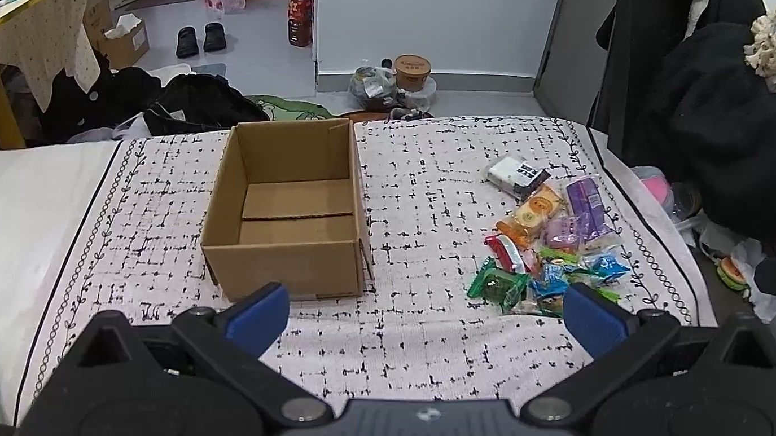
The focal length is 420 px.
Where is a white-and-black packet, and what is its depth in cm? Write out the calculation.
Position in the image: (517, 172)
Edges: (493, 163), (537, 188)
Size in pixels = √((537 - 493)² + (188 - 163)²) = 51 px
True size ≈ 7.1 cm
Depth = focal length · true size / size in pixels = 420 · 7.1 / 51 = 58.5 cm
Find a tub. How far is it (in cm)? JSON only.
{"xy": [415, 70], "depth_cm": 146.1}
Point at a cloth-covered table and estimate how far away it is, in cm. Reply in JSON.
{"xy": [432, 170], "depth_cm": 59.7}
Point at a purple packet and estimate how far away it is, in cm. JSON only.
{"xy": [586, 205], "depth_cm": 53.5}
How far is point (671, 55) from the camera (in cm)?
56.7
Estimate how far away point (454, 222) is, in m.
0.532
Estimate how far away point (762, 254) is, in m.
0.506
